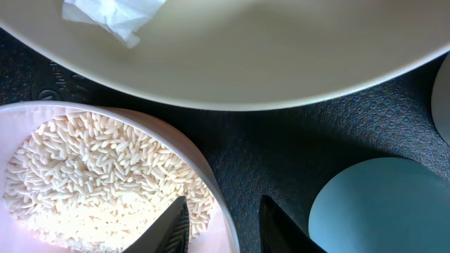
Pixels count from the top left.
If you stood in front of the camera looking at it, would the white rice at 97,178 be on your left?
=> No.
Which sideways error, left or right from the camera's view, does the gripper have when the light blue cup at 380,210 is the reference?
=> Left.
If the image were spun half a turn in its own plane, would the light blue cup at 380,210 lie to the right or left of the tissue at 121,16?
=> Left.
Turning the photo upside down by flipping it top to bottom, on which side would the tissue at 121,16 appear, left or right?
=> Left.
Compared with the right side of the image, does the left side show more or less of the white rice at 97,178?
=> More.
